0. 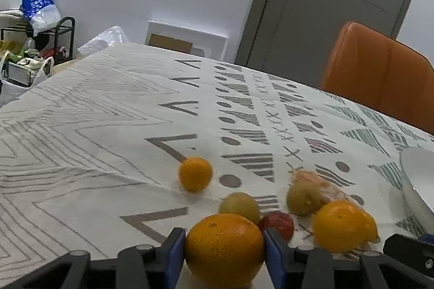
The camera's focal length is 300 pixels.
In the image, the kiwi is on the right.
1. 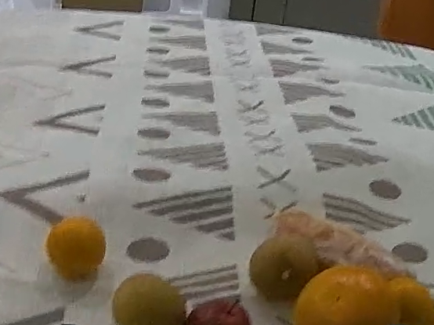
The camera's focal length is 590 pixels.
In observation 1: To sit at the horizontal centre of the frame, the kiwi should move right.
